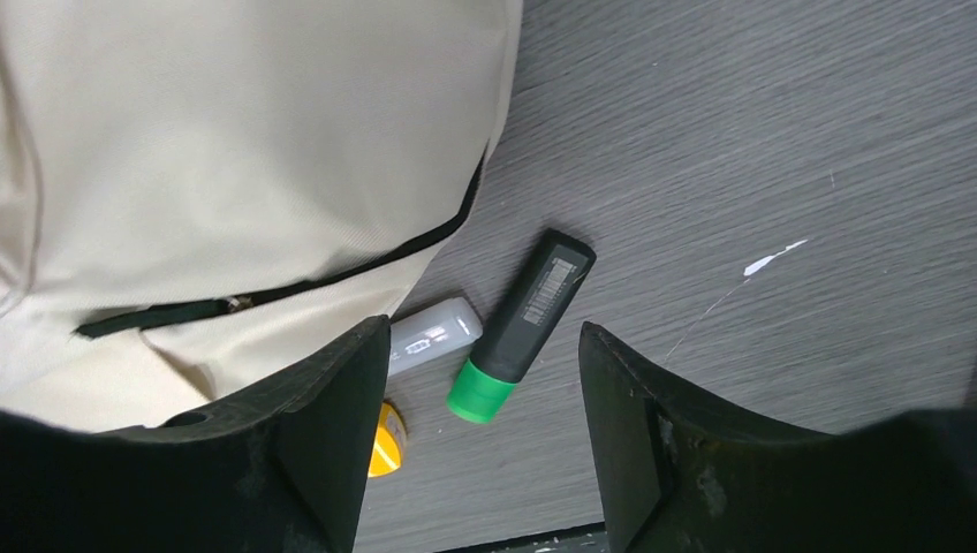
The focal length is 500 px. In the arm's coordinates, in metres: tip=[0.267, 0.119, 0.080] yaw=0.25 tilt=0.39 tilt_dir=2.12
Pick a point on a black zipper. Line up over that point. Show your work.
Black zipper: at (167, 313)
Going straight down, the gripper lands at: (504, 236)
Offset right in the image: about -0.116 m
Offset up in the image: about -0.012 m
Image right, in the arm's axes = (cos(yaw), sin(yaw)) = (cos(0.25), sin(0.25)) = (0.969, 0.247)
Image up, in the arm's axes = (-sin(yaw), cos(yaw)) = (-0.247, 0.969)
Move = offset right * image right + offset up * image up = -0.116 * (0.969, 0.247) + (-0.012) * (-0.247, 0.969) = (-0.109, -0.040) m
Goal = tip + move = (0.267, 0.119) + (-0.109, -0.040) = (0.158, 0.079) m
Length of the move = sqrt((-0.109)^2 + (-0.040)^2) = 0.116 m
Lined up already (within 0.02 m)? 0.116 >= 0.02, so no
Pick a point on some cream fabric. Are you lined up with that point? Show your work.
Cream fabric: at (245, 138)
Going straight down, the gripper lands at: (504, 236)
Offset right in the image: about -0.070 m
Offset up in the image: about 0.053 m
Image right, in the arm's axes = (cos(yaw), sin(yaw)) = (cos(0.25), sin(0.25)) = (0.969, 0.247)
Image up, in the arm's axes = (-sin(yaw), cos(yaw)) = (-0.247, 0.969)
Move = offset right * image right + offset up * image up = -0.070 * (0.969, 0.247) + 0.053 * (-0.247, 0.969) = (-0.081, 0.034) m
Goal = tip + move = (0.267, 0.119) + (-0.081, 0.034) = (0.186, 0.153) m
Length of the move = sqrt((-0.081)^2 + 0.034^2) = 0.088 m
Lined up (within 0.02 m)? 0.088 >= 0.02, so no
